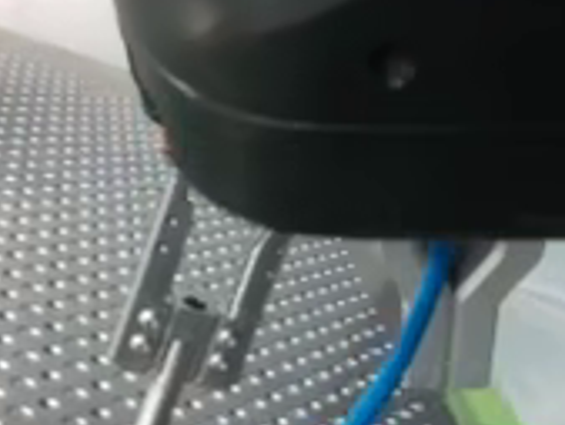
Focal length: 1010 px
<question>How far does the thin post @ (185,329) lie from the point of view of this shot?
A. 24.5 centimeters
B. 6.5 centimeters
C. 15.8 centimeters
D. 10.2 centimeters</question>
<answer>A</answer>
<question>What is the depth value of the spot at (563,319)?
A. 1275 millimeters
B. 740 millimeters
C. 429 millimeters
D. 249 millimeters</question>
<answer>B</answer>
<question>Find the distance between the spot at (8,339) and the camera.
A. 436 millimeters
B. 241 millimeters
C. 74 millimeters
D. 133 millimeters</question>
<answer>A</answer>
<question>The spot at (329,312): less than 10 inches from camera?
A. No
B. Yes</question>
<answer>A</answer>
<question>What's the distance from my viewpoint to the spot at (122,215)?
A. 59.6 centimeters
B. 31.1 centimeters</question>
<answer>A</answer>
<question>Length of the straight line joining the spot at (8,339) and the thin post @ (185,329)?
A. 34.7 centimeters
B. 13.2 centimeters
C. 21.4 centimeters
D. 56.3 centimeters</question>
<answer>C</answer>
